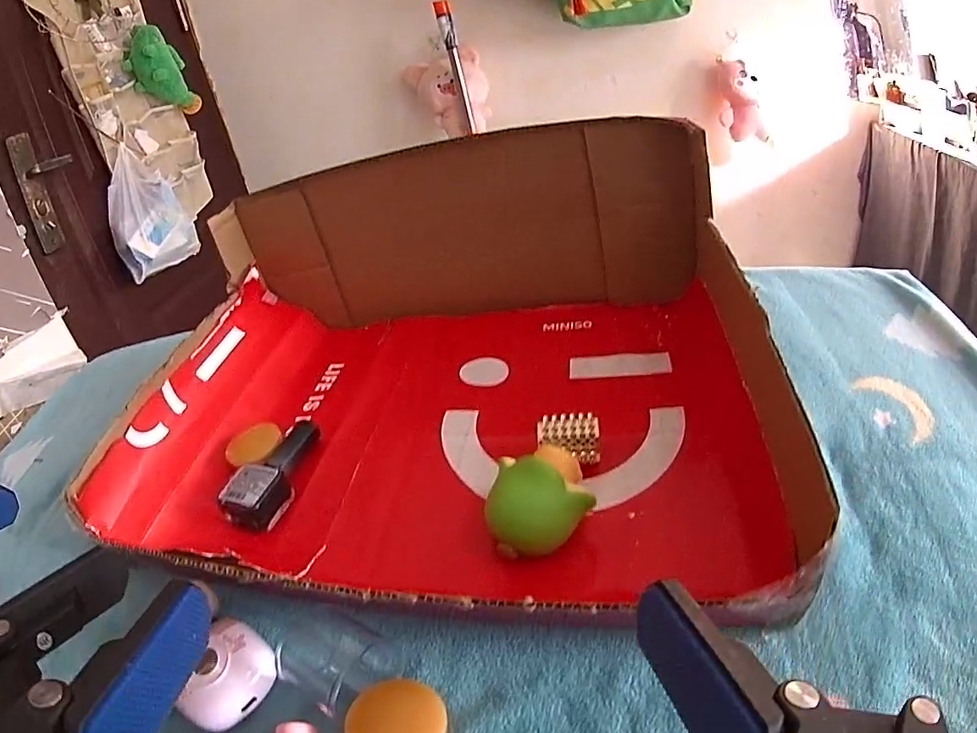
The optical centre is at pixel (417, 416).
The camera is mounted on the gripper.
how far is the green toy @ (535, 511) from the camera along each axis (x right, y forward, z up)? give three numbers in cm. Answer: [4.6, 20.5, -3.0]
